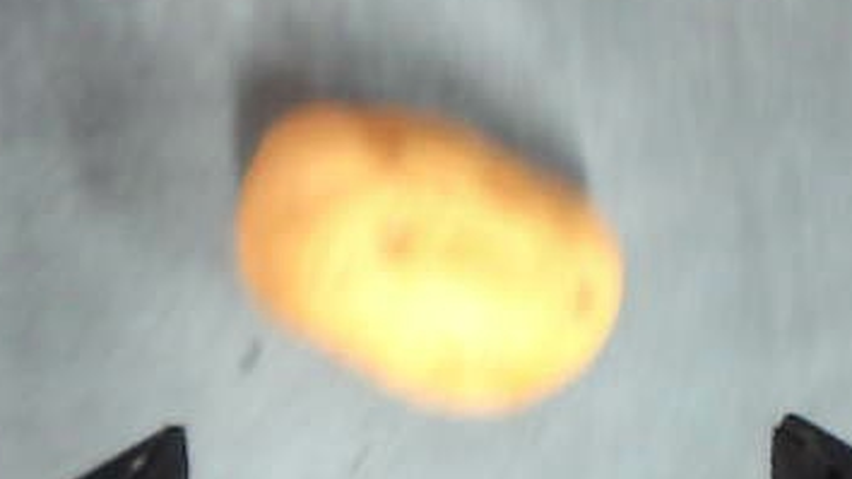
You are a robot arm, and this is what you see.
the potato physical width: 5.9 cm
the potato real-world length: 8.9 cm
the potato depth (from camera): 22.8 cm
